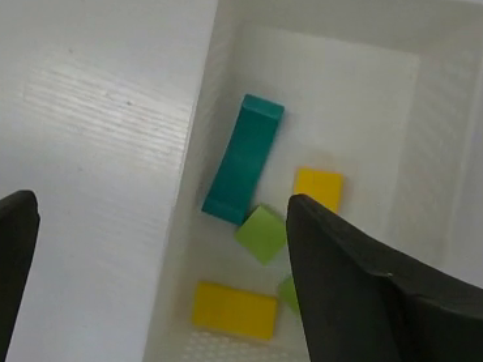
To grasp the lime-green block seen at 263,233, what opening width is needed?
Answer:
0.027 m
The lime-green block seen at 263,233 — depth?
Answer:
0.313 m
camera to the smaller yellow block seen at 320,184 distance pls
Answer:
0.303 m
